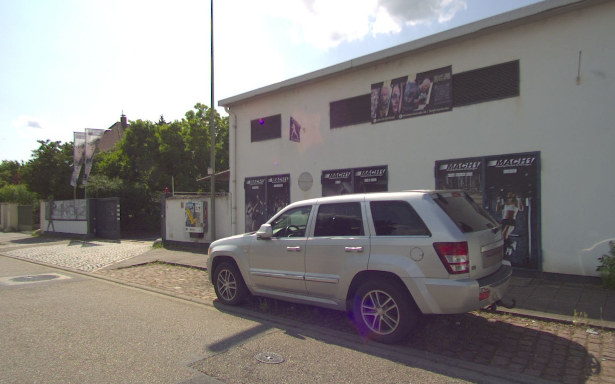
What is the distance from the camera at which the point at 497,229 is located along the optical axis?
4.42m

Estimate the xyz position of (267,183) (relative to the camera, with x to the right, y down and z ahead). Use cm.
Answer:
(-115, -22, 1108)

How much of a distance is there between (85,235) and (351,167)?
52.1 feet

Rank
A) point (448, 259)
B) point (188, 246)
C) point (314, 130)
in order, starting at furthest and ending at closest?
point (188, 246), point (314, 130), point (448, 259)

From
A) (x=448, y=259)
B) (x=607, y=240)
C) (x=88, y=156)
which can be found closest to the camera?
(x=448, y=259)

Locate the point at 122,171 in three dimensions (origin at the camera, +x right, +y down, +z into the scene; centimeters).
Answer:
(-1097, -120, 2248)

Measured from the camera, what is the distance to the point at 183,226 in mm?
13617

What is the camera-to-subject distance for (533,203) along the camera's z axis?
6.94m

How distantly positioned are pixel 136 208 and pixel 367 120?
52.0 ft

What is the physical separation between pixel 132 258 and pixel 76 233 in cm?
1026

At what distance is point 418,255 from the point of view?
4.11m

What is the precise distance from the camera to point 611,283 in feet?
20.5

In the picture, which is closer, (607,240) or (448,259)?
(448,259)

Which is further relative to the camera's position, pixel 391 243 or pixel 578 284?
pixel 578 284

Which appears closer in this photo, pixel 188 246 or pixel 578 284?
pixel 578 284

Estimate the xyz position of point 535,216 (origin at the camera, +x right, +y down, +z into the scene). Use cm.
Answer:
(400, 42, 700)

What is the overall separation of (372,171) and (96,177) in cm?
1992

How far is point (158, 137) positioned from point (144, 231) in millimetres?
5840

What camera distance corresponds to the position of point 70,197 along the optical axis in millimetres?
23660

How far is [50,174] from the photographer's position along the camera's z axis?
21091 mm

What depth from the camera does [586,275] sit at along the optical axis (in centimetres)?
651

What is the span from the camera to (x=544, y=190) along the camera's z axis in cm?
689

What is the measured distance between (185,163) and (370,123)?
15955mm
